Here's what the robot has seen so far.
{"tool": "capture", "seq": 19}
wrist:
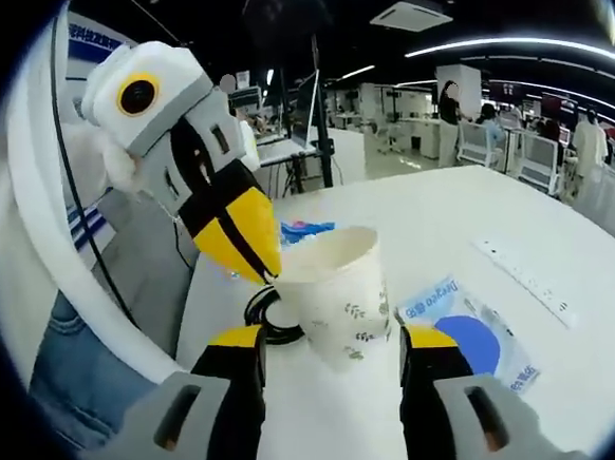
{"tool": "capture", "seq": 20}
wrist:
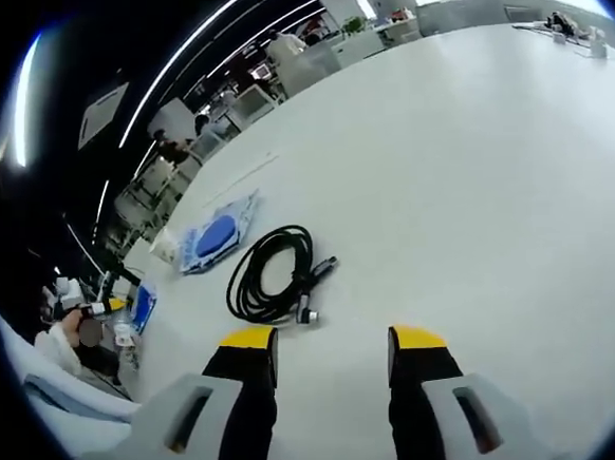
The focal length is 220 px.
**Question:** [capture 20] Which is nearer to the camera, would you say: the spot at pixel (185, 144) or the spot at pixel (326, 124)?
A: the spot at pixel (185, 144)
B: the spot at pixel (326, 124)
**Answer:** B

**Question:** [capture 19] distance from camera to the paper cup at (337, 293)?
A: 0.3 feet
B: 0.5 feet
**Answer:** A

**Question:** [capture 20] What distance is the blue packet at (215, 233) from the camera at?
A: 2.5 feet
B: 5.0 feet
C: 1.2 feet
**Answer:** C

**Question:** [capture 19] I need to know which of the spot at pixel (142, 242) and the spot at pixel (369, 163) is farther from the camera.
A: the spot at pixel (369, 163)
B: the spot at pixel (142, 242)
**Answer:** A

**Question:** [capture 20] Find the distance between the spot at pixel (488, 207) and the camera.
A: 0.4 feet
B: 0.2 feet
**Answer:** A

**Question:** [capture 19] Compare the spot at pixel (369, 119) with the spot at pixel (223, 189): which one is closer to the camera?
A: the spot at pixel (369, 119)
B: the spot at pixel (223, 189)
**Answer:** B

